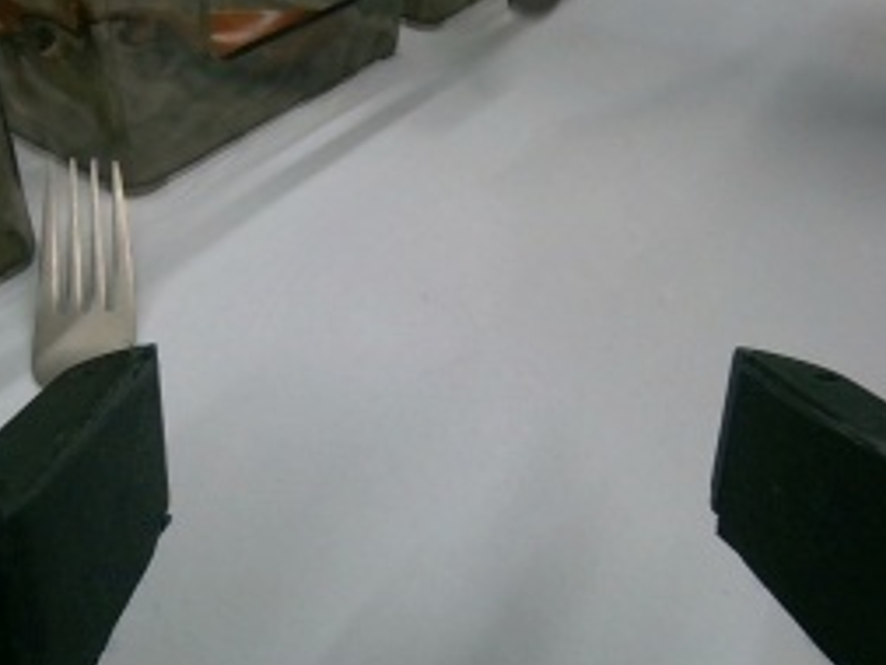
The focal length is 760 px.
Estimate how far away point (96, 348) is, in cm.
18.5
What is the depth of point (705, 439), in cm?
18.7
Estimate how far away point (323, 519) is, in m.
0.160
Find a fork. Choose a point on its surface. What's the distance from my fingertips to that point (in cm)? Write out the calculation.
Where the fingertips would meet: pixel (439, 394), depth: about 11.4 cm
Fork: pixel (85, 274), depth: about 20.6 cm
Forward = object depth - fingertip depth = 20.6 - 11.4 = 9.2 cm
Right of the fingertips: about -8.8 cm
Down from the fingertips: about -2.6 cm
Straight-line distance = sqrt(forward^2 + right^2 + down^2) = sqrt(9.2^2 + (-8.8)^2 + (-2.6)^2) = 13.0 cm
